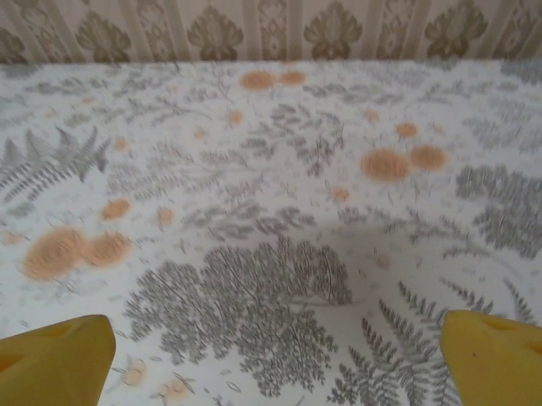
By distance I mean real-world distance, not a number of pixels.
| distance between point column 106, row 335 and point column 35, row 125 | 35.8 centimeters |
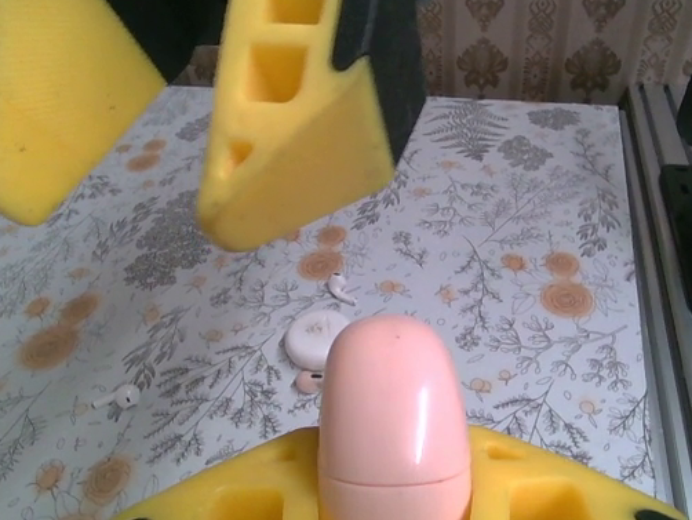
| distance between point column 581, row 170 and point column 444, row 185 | 14.0 centimeters |
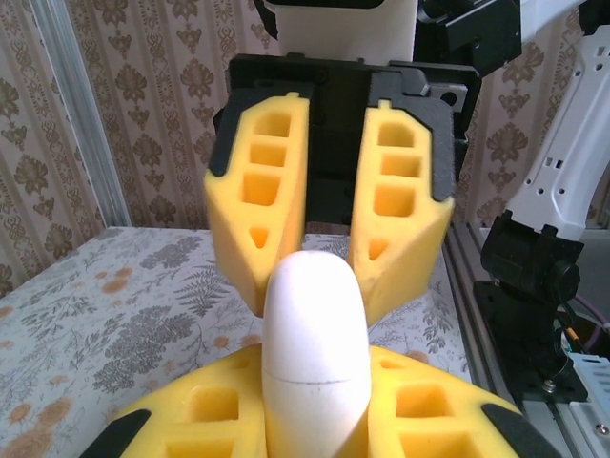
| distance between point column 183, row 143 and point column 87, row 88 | 21.7 centimeters |
